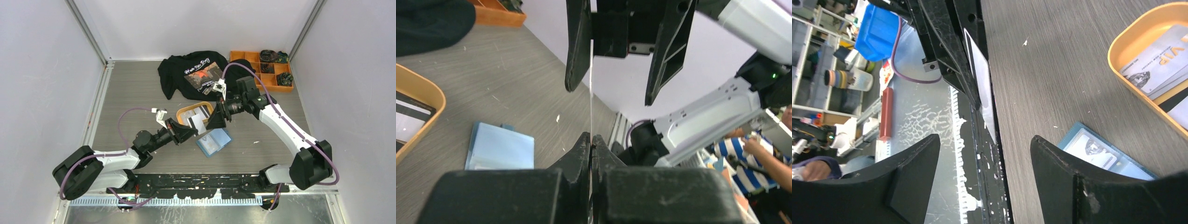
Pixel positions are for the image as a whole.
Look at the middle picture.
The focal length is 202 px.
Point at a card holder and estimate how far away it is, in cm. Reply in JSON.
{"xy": [500, 149], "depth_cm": 31.0}
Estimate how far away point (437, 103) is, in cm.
26.8
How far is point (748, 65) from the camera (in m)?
0.392
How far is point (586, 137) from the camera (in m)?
0.132
